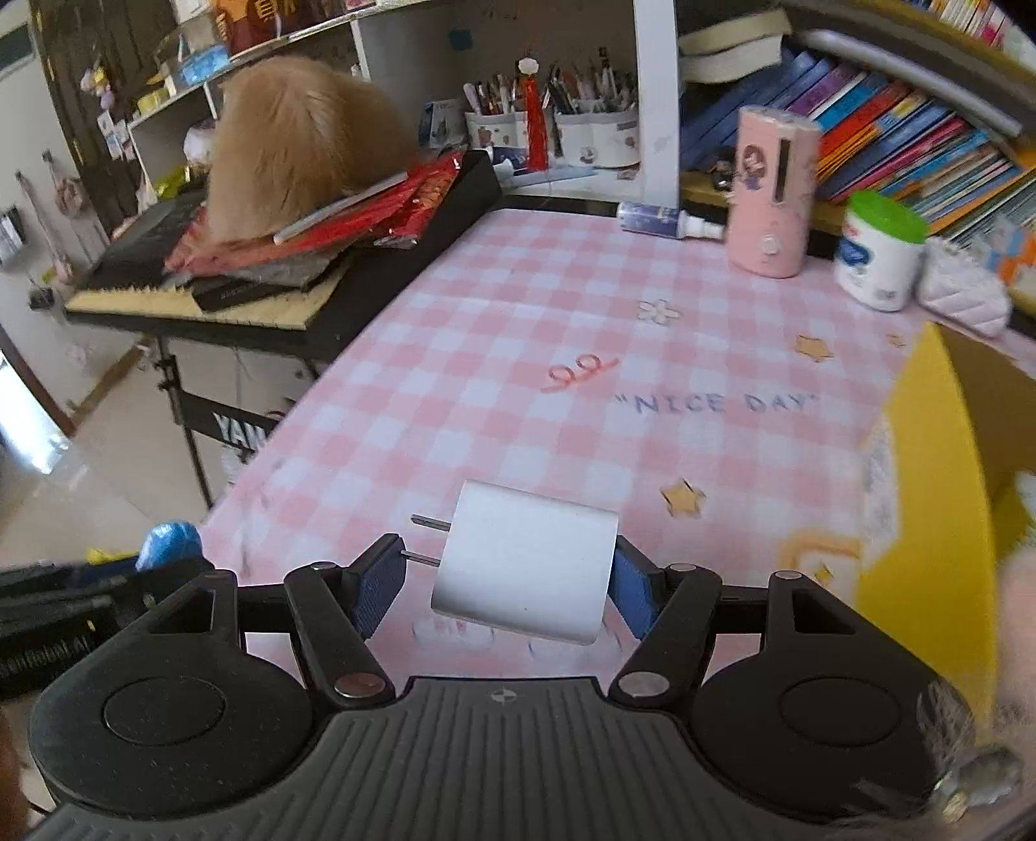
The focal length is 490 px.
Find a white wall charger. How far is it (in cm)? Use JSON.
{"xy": [528, 563], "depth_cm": 12.0}
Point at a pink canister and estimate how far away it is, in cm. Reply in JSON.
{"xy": [771, 201], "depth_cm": 36.1}
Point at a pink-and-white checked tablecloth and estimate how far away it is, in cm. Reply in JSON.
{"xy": [518, 363], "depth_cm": 37.2}
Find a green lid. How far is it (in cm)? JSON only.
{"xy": [887, 217], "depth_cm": 31.5}
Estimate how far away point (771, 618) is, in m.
0.068
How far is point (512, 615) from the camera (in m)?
0.116
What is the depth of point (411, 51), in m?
0.602
